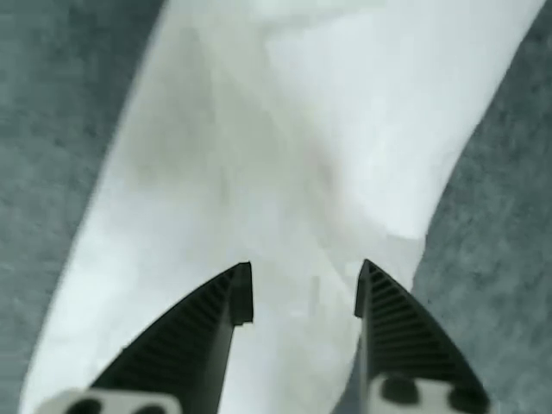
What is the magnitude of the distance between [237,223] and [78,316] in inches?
3.82

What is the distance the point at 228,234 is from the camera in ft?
0.593

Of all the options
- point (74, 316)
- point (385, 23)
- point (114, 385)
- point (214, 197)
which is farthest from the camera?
point (74, 316)

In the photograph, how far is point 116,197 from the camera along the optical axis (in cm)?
18.1

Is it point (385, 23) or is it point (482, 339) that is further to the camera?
point (482, 339)

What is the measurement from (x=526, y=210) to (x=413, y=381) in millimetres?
126

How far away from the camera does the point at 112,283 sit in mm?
192

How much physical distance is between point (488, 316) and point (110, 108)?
0.195 m

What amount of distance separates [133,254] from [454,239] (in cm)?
14.8

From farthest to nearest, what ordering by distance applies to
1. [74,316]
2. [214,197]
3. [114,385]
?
[74,316] > [214,197] > [114,385]

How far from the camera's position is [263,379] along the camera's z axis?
0.197 m

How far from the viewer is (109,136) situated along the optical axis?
0.575ft

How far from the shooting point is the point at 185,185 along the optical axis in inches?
6.98

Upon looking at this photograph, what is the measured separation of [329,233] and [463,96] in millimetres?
79

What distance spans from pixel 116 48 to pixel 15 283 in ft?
0.414

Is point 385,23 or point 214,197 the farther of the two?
point 214,197

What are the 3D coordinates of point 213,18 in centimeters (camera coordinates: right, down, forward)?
(-2.5, -7.8, 16.1)

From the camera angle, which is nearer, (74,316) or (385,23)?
(385,23)

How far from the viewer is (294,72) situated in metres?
0.163

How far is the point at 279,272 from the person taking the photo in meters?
0.183

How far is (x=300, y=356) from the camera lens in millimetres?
192

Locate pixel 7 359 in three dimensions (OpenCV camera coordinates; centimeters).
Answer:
(-14.3, 8.1, 20.7)

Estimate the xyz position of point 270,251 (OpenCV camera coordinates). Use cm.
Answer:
(-0.2, 2.0, 18.1)
